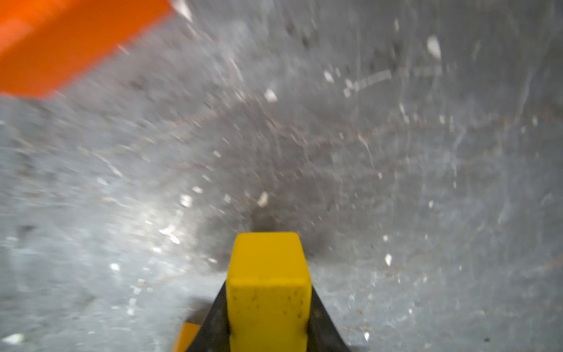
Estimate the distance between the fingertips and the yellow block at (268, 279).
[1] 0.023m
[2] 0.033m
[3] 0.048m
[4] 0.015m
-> 2
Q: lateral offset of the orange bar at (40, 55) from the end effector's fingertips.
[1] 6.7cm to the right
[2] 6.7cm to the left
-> 2
